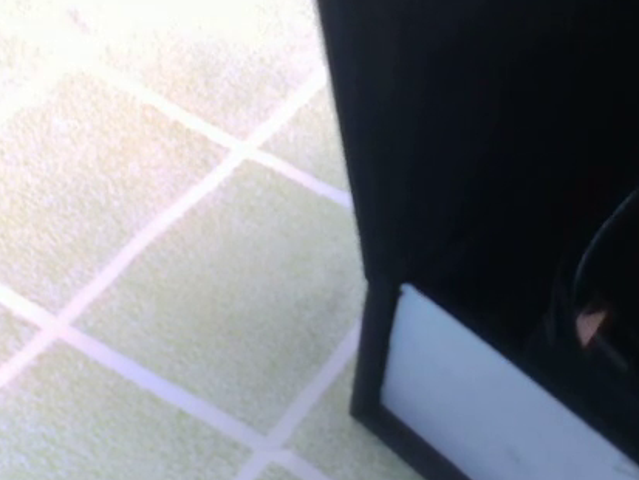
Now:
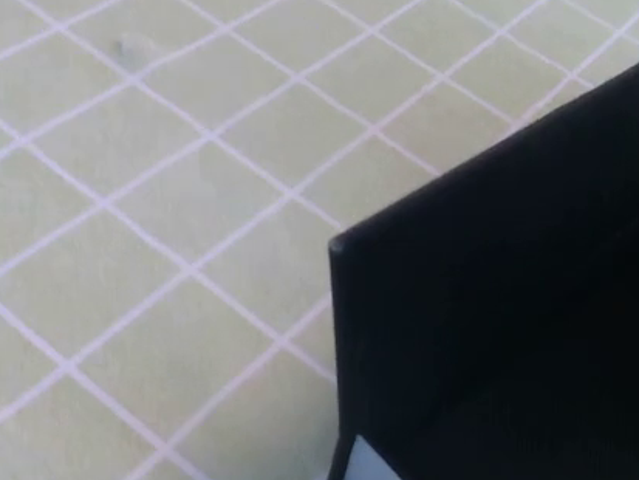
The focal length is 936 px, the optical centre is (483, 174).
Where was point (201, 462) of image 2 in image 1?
[127, 337]
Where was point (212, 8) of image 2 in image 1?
out of view
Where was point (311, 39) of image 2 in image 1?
out of view
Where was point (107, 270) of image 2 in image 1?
out of view
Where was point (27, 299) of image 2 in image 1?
out of view
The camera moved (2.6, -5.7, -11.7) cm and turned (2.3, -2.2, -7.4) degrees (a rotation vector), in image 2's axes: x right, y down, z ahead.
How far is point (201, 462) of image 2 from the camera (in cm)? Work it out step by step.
In image 1: (127, 337)
Lens distortion: small
With the camera's turn undone = (127, 337) rotated by (-2.3, 2.2, 7.4) degrees = (145, 329)
Parallax in y = 329 - 462 = -133 px
Pixels from centre = 329 - 174 = 155 px
Depth = (focal length * move down - pixels from centre * move ahead) / parallax = (936 * (-5.7) - 155 * (-11.7)) / (-133) = (-5335.2 - (-1813.5)) / (-133) = -3521.7 / (-133) = 26.5 cm
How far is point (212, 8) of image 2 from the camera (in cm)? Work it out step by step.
In image 1: out of view, so can't triangulate
Depth ≈ 39.7 cm
